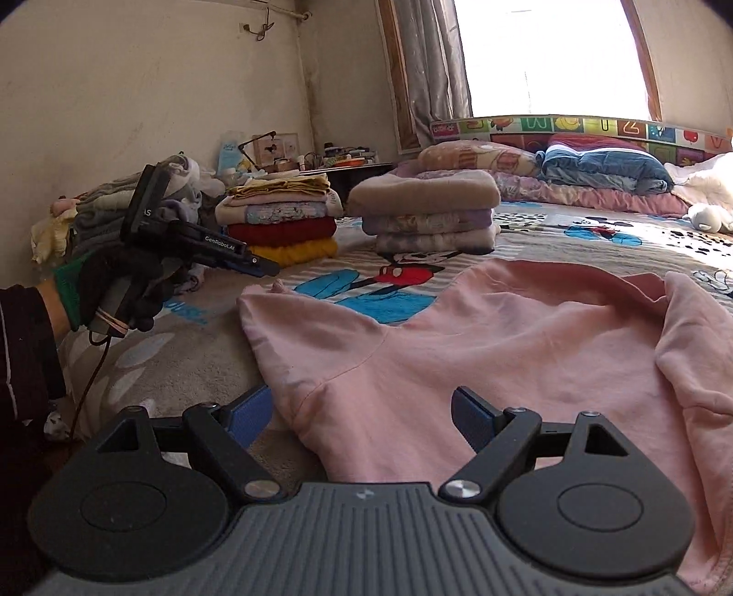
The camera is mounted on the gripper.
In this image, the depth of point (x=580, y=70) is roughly 1.138 m.
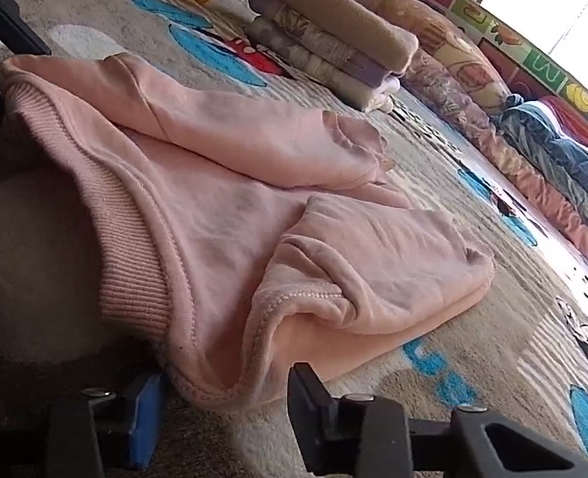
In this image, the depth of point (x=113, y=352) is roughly 0.164 m.
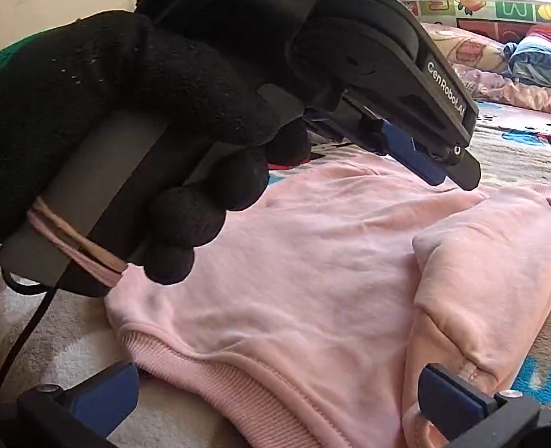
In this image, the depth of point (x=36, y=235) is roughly 0.125 m.
